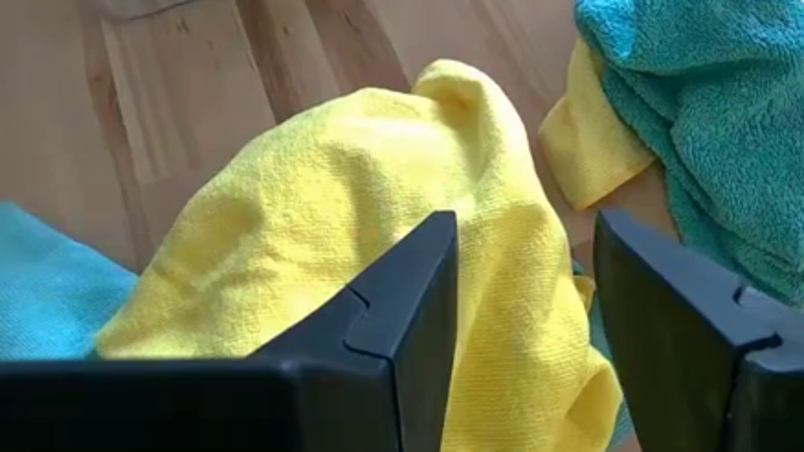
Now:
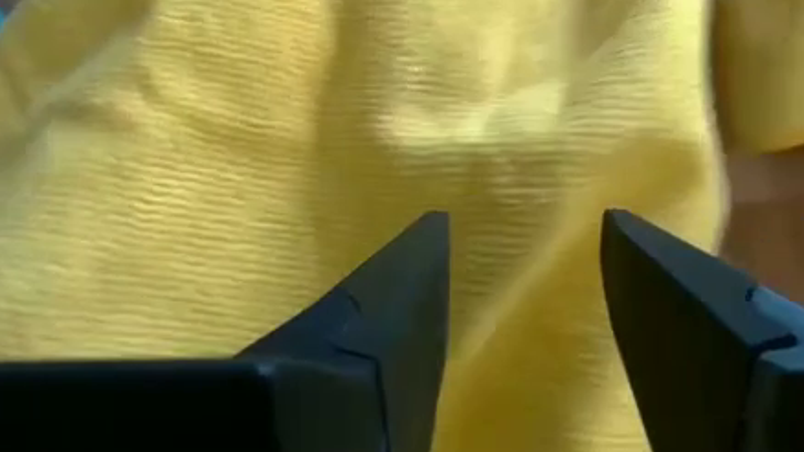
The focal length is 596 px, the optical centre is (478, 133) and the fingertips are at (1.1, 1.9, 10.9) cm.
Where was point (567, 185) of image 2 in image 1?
[487, 235]
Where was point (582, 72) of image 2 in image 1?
[479, 187]
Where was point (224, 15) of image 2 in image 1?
[300, 210]
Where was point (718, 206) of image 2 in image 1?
[564, 239]
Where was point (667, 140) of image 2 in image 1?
[525, 206]
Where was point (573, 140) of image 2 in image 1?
[484, 215]
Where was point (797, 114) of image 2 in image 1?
[593, 182]
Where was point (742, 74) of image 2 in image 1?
[561, 171]
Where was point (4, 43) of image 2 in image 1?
[164, 264]
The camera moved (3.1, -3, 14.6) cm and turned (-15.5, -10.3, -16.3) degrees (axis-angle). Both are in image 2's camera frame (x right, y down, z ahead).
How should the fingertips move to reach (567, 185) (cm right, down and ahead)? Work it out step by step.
Same point in image 1: (487, 235)
Lens distortion: small
With the camera's turn undone = (487, 235) rotated by (15.5, 10.3, 16.3) degrees = (588, 88)
Disparity in y = 88 − 185 = -97 px
Pixels from centre = 88 − 133 = -45 px
Depth = (focal length × move down − pixels from centre × move ahead) / disparity = (596 × (-3) − (-45) × 14.6) / (-97) = (-1788 − (-657)) / (-97) = -1131 / (-97) = 11.7 cm
Right of the camera = (x − centre x) × depth / focal length = (567 − 478) × 11.7 / 596 = 1.7 cm
Down from the camera = (y − centre y) × depth / focal length = (185 − 133) × 11.7 / 596 = 1.0 cm
Offset = (right, down, depth) − fingertips = (1.7, 1.0, 11.7) − (1.1, 1.9, 10.9) = (0.6, -0.9, 0.8) cm
Would closing now pinch that exact spot? maybe
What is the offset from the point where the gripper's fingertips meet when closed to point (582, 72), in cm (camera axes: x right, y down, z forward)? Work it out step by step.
Same point in image 1: (479, 187)
Lens distortion: small
With the camera's turn undone = (479, 187) rotated by (15.5, 10.3, 16.3) degrees = (595, 39)
Disparity in y = 39 − 72 = -33 px
Pixels from centre = 39 − 133 = -94 px
Depth = (focal length × move down − pixels from centre × move ahead) / disparity = (596 × (-3) − (-94) × 14.6) / (-33) = (-1788 − (-1372.4)) / (-33) = -415.6 / (-33) = 12.6 cm
Right of the camera = (x − centre x) × depth / focal length = (582 − 478) × 12.6 / 596 = 2.2 cm
Down from the camera = (y − centre y) × depth / focal length = (72 − 133) × 12.6 / 596 = -1.3 cm
Offset = (right, down, depth) − fingertips = (2.2, -1.3, 12.6) − (1.1, 1.9, 10.9) = (1.1, -3.2, 1.7) cm
Would closing now pinch that exact spot? no
